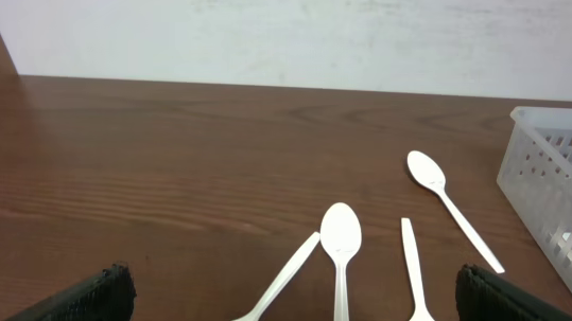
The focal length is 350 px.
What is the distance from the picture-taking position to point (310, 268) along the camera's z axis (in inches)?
11.57

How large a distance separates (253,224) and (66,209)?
7.65 inches

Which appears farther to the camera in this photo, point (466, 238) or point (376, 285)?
point (466, 238)

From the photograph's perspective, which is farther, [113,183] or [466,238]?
[113,183]

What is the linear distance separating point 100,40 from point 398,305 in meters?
0.616

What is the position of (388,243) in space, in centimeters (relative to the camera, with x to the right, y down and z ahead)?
(9.6, 7.7, 31.9)

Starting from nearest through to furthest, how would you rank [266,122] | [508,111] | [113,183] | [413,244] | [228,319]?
[228,319], [413,244], [113,183], [266,122], [508,111]

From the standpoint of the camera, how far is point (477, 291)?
0.274ft

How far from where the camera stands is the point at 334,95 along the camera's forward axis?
1.926 ft

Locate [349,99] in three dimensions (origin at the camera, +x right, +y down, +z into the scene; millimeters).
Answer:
(106, -103, 575)

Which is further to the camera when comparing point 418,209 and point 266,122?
point 266,122

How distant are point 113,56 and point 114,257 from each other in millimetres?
438

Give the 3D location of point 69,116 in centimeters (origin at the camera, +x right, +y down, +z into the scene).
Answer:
(-32.8, -6.7, 52.3)

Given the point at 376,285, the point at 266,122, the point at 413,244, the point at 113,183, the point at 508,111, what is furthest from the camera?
the point at 508,111

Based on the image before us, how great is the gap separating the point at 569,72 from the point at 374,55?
314 mm

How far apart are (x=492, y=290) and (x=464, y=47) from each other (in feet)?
1.826

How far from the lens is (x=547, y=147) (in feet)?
0.973

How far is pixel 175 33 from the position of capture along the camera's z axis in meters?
0.575

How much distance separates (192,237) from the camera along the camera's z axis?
12.72 inches

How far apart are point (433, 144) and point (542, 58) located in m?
0.261

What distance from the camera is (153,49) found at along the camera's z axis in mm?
595

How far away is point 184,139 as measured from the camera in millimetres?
470

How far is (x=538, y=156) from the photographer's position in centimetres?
30.7
